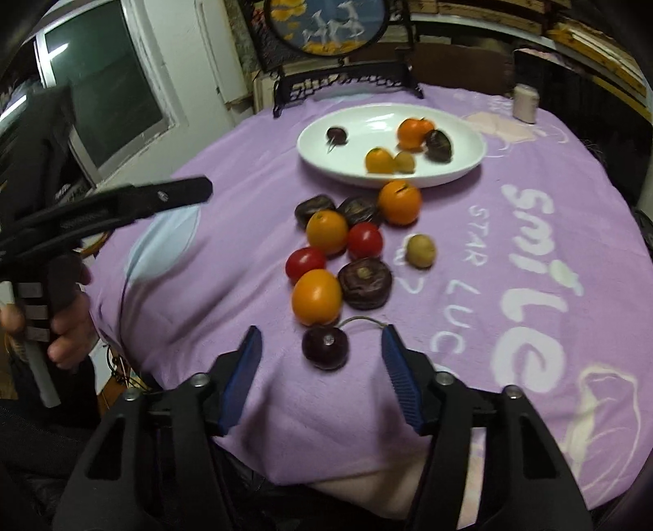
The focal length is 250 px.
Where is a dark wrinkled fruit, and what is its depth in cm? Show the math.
Location: (366, 279)
Edges: (342, 290), (392, 277)
Size in pixels = √((392 - 342)² + (290 - 277)²) = 52 px
Real size ≈ 3.7 cm
Distance = focal length · real size / size in pixels = 250 · 3.7 / 52 = 17.8 cm
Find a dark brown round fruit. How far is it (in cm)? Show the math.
Location: (305, 210)
Edges: (296, 220), (330, 198)
Size in pixels = √((330 - 296)² + (220 - 198)²) = 40 px
Real size ≈ 3.8 cm
Distance = focal length · real size / size in pixels = 250 · 3.8 / 40 = 23.8 cm
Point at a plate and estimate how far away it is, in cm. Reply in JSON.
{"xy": [370, 126], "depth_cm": 36.5}
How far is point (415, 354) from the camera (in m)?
0.089
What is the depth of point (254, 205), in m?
0.287
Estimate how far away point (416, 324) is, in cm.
16.3
